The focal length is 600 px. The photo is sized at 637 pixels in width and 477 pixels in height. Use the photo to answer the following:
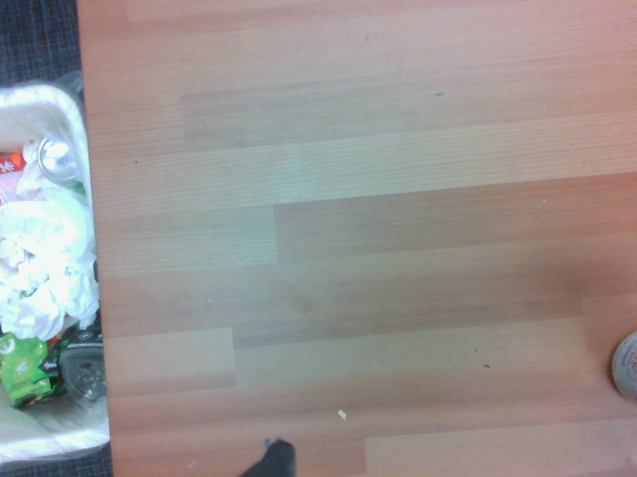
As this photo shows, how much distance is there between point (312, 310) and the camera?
1.442ft

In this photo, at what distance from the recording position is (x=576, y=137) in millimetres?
439

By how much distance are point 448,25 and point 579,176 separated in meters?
0.146

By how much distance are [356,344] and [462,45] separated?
0.232 m

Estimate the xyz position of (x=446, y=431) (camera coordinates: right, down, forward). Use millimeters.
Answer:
(90, 143, 435)

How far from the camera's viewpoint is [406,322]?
1.437ft

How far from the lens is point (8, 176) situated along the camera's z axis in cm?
78.4

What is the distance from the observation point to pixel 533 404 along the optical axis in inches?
17.09

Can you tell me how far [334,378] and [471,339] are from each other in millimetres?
102

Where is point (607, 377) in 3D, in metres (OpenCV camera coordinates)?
(0.205, 0.103, 0.433)

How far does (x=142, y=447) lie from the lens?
0.437 m

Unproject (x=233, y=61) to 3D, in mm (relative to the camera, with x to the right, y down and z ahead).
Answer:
(-64, -127, 448)

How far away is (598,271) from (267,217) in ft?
0.792

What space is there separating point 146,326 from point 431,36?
0.298 metres

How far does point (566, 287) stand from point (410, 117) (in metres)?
0.166

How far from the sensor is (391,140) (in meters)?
0.443

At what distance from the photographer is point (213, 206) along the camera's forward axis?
0.444 m

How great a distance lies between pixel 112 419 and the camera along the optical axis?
1.442 feet
